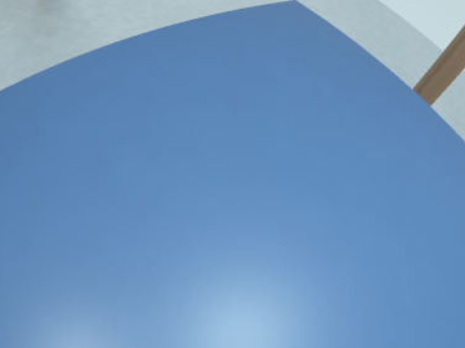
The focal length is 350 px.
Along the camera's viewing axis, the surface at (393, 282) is 0.44 m out.
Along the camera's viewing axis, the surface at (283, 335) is 0.35 m out.
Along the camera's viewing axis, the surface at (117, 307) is 0.32 m out.
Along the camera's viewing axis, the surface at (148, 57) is 0.56 m out.
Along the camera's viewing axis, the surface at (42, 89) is 0.46 m out.
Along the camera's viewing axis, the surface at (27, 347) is 0.26 m out.
